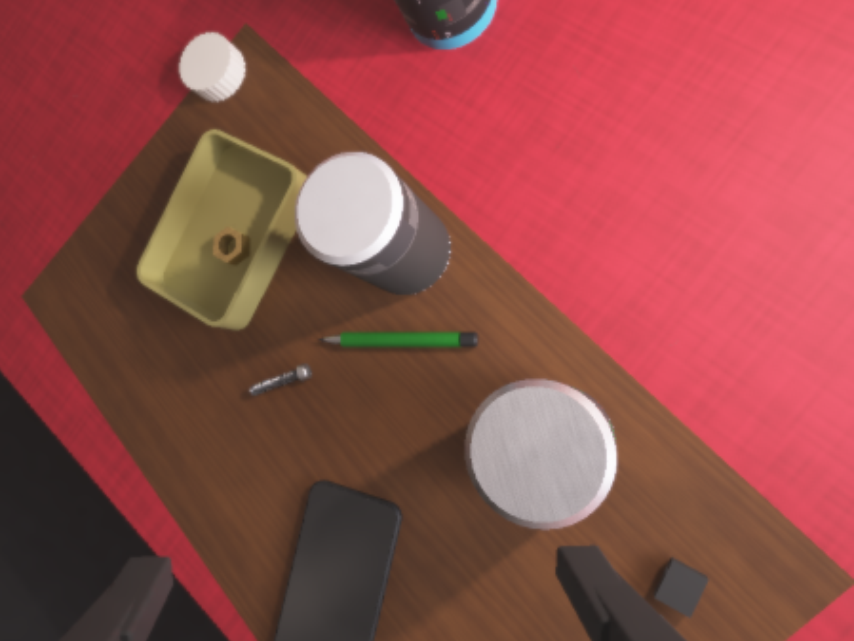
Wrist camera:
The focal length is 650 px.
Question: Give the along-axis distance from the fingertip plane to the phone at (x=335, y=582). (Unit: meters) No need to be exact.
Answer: 0.29

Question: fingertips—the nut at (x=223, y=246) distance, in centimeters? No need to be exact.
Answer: 42

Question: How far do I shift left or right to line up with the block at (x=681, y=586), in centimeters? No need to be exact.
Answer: 19 to the right

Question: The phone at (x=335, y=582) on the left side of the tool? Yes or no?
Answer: yes

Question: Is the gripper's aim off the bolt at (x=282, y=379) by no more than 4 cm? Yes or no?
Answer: no

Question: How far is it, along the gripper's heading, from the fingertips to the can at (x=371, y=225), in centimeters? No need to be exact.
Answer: 24

